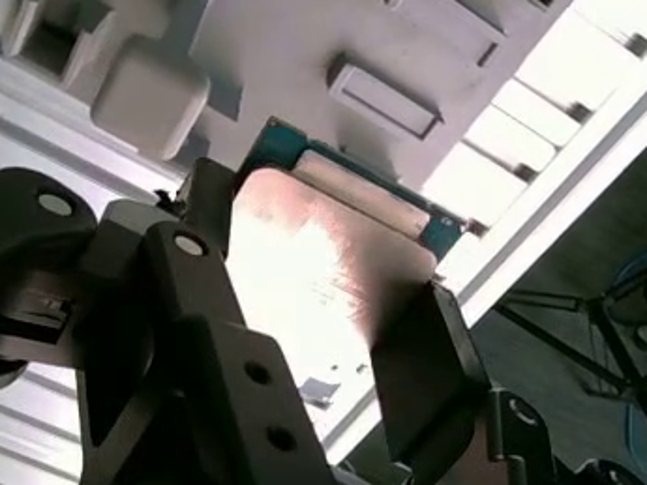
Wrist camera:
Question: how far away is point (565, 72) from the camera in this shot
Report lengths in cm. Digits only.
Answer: 38.1

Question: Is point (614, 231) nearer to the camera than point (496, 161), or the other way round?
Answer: point (496, 161)

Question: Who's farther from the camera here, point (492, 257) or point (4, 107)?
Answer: point (492, 257)

